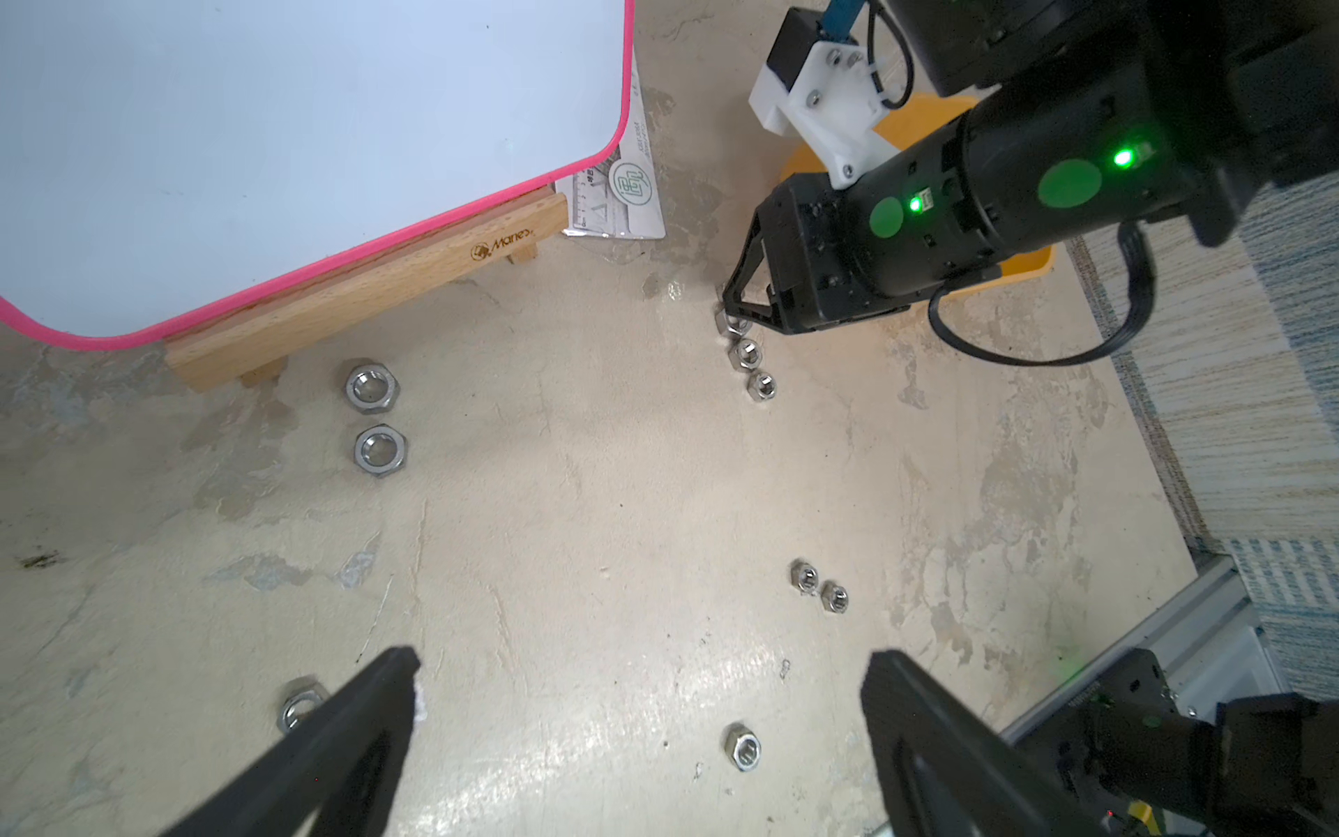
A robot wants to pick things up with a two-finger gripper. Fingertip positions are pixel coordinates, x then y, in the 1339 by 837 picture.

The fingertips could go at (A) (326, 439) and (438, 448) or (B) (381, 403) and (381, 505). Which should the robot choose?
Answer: A

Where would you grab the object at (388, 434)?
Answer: [[329, 446], [434, 450]]

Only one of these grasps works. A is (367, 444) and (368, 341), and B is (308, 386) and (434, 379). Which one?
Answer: B

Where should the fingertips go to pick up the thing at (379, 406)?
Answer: [[332, 417], [413, 368]]

